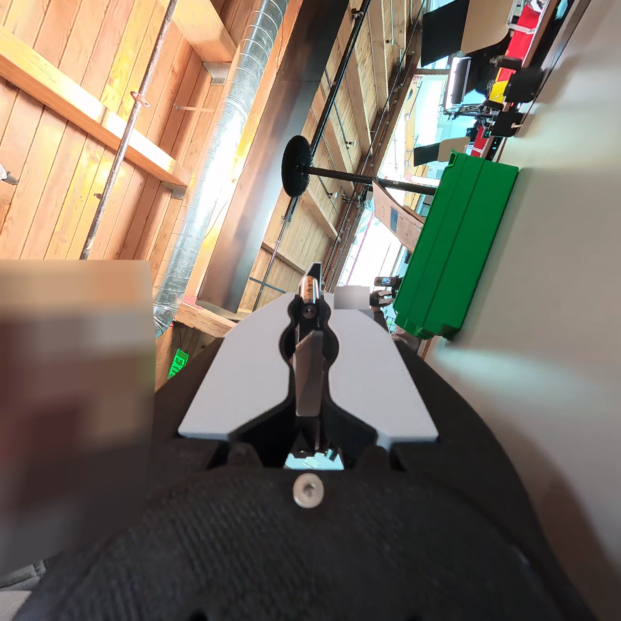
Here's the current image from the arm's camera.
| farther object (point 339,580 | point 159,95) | point 159,95 |
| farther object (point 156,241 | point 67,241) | point 156,241 |
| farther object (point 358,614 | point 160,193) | point 160,193 |
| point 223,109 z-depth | 2.18 metres |
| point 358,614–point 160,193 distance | 3.32 metres |
